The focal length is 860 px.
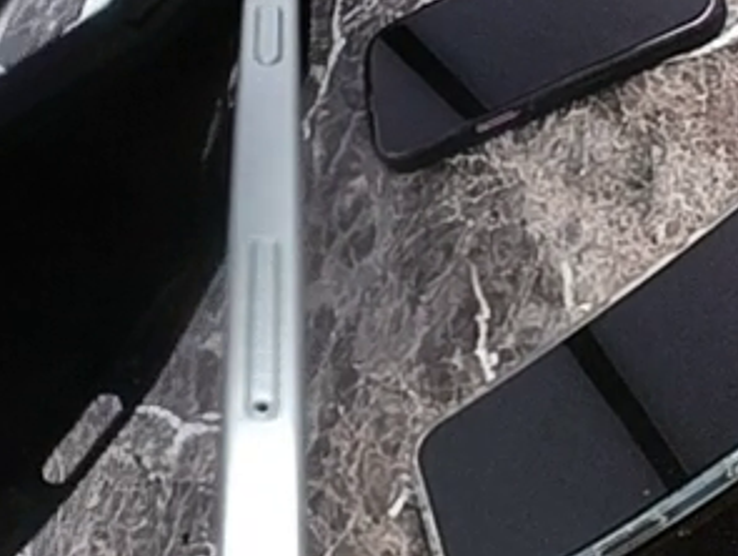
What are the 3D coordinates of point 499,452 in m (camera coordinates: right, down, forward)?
(0.040, 0.053, 0.257)

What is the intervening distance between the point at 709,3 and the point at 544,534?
19.0cm

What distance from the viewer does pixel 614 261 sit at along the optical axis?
0.280 meters

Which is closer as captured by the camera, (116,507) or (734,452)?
(734,452)

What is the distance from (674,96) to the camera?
0.951ft

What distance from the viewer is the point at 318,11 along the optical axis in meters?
0.420

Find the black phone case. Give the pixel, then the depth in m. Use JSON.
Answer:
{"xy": [21, 309], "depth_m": 0.101}

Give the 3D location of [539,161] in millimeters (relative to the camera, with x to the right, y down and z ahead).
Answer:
(63, -42, 312)

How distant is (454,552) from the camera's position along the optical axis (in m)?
0.244

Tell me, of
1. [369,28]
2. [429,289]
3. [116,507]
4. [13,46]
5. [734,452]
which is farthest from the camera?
[13,46]

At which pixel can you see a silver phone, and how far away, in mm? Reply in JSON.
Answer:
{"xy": [263, 309], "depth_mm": 80}

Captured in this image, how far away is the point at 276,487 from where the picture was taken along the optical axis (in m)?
0.070

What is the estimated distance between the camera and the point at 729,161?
268 millimetres

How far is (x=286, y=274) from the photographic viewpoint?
0.082m

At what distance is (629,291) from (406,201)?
0.110 m

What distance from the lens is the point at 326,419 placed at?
0.318 metres

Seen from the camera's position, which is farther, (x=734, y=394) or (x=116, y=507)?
(x=116, y=507)

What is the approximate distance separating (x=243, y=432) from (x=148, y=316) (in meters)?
0.050
